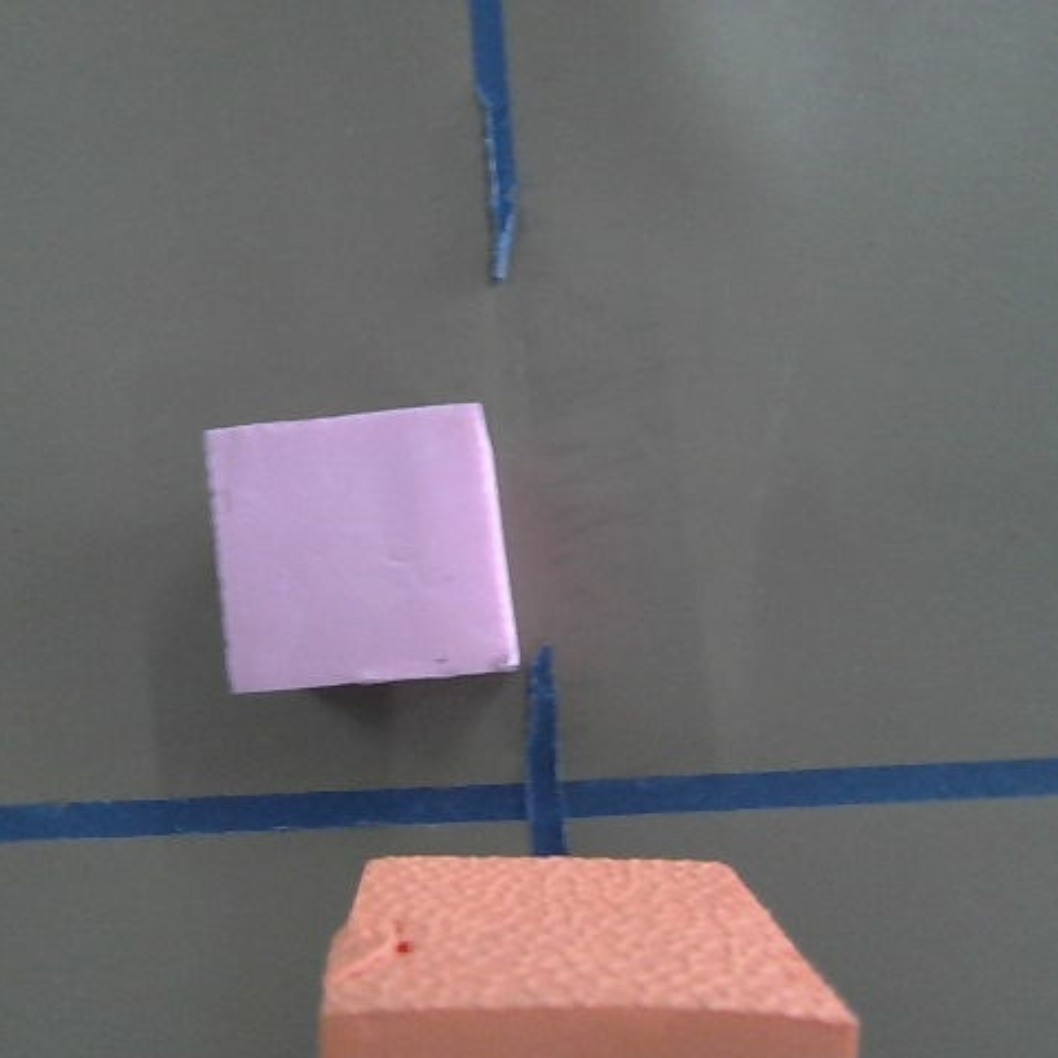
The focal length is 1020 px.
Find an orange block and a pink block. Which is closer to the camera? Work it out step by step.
Orange block: at (468, 957), depth: about 11.0 cm
Pink block: at (360, 538), depth: about 22.6 cm
Comparison: 11.0 < 22.6
Closer: orange block
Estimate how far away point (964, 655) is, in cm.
27.6
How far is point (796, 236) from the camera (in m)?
0.290
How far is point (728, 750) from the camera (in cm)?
27.5
